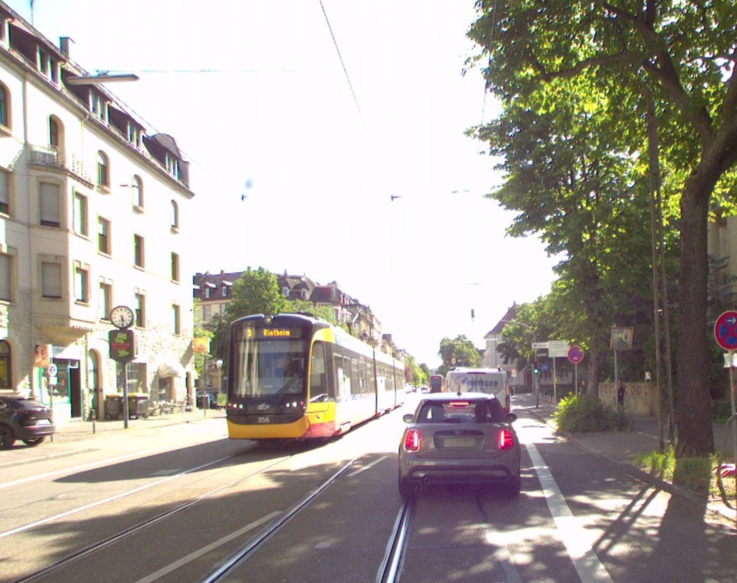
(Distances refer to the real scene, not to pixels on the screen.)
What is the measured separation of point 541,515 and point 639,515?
123 cm

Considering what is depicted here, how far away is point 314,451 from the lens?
600 inches

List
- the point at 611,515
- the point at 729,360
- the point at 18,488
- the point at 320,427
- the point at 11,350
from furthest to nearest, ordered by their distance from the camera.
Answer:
the point at 11,350 > the point at 729,360 > the point at 320,427 > the point at 18,488 > the point at 611,515

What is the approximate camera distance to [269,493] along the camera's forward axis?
9.21m

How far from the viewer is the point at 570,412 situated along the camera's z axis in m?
19.9

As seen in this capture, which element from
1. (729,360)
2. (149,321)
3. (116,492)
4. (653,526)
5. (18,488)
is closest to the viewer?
(653,526)

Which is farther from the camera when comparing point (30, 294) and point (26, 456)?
point (30, 294)

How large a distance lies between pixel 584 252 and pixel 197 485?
12774 mm

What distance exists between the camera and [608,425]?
18464 millimetres

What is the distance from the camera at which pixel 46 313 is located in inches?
1163

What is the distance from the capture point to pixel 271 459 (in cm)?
1387

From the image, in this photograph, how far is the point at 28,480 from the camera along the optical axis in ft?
40.5

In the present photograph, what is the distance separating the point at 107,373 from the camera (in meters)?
35.0

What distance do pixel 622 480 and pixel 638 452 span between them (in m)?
3.82

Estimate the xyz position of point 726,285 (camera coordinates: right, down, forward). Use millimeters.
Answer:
(15718, -313, 25853)

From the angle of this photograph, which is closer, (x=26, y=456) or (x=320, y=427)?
(x=320, y=427)

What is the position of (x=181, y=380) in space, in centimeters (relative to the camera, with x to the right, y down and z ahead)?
(-1220, 619, 4398)

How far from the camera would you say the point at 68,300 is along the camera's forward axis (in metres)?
30.1

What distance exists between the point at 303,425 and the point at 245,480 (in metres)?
4.75

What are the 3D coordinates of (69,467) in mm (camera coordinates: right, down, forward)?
(-6521, 3940, 14645)

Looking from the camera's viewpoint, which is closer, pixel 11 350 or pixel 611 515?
pixel 611 515

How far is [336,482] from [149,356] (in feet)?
106

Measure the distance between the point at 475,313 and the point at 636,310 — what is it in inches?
711
